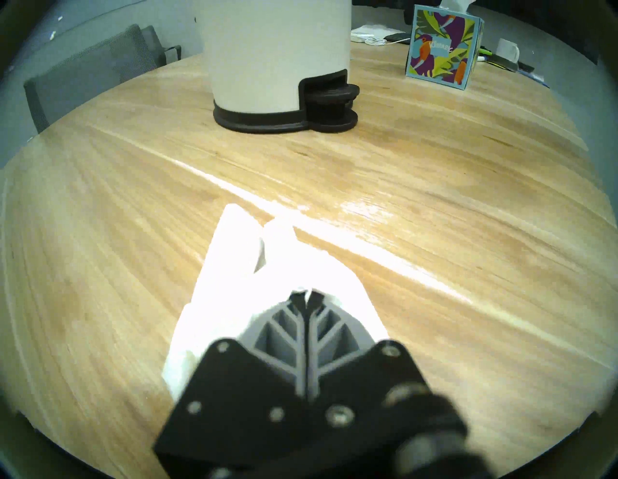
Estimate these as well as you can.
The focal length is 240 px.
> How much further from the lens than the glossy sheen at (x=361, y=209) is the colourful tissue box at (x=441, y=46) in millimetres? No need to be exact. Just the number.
165
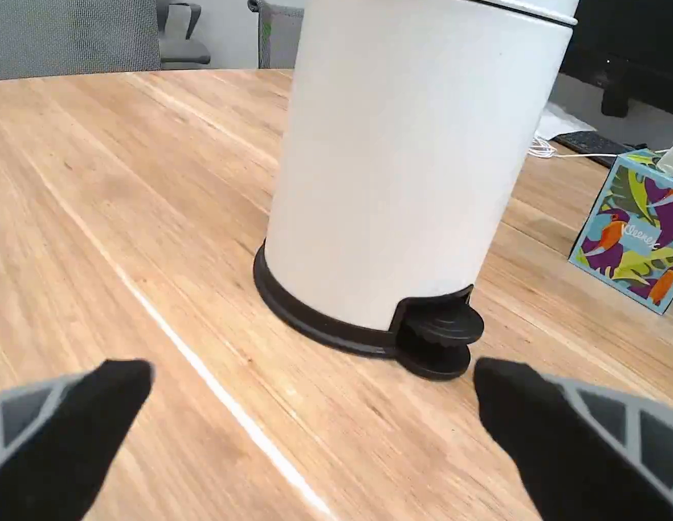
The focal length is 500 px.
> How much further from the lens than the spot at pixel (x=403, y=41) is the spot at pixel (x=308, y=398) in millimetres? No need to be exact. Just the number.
53
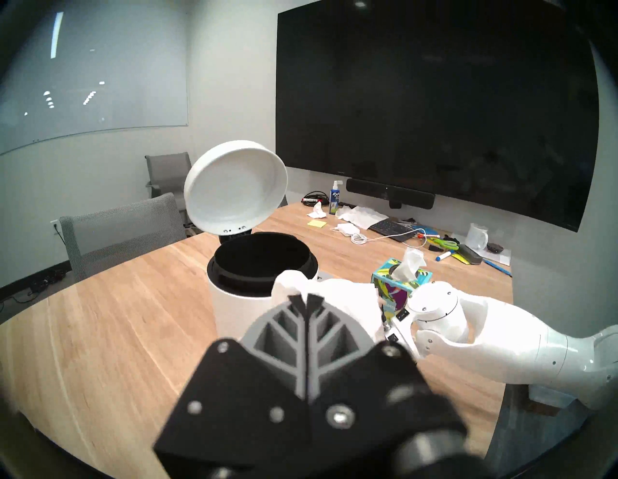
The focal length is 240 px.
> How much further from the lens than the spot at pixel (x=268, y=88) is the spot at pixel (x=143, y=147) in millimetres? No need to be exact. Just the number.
480
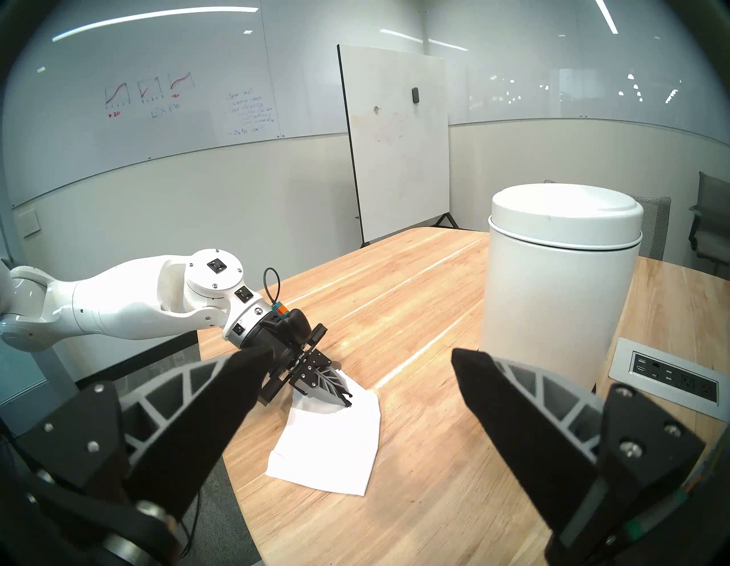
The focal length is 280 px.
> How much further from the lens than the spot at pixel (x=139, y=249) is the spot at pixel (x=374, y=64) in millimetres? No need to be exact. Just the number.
366
